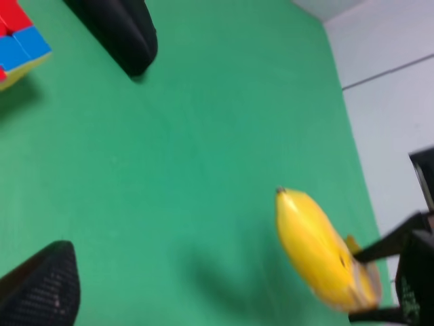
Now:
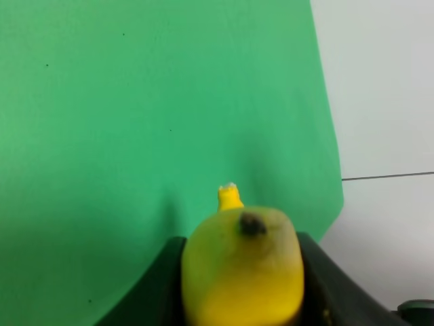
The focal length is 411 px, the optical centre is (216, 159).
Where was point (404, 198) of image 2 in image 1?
out of view
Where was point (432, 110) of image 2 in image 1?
out of view
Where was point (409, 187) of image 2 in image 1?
out of view
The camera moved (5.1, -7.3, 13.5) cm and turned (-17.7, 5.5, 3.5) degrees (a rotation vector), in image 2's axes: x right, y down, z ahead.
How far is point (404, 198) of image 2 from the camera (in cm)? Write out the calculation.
In image 1: out of view, so can't triangulate
Depth by eye: about 52.5 cm
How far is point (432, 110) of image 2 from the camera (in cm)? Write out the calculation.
In image 1: out of view, so can't triangulate
Depth by eye: about 47.9 cm
